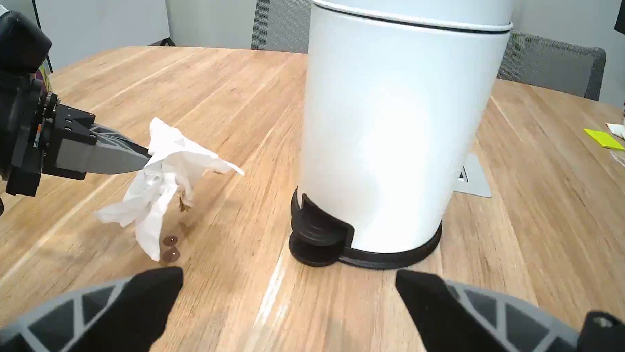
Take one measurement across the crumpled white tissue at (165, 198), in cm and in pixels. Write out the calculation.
Real span ~ 10.6 cm
Edges: (138, 243), (199, 144)
Span in the image = sqrt((199 - 138)**2 + (243 - 144)**2) = 116 px
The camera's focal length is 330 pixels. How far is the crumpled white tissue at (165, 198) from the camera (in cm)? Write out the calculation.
Distance = focal length * real span / span in the image = 330 * 10.6 / 116 = 30.2 cm
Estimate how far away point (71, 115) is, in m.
0.246
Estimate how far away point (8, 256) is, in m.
0.325
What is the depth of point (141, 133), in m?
0.553
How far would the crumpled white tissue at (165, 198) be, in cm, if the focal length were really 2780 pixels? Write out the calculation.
Distance = focal length * real span / span in the image = 2780 * 10.6 / 116 = 254.0 cm
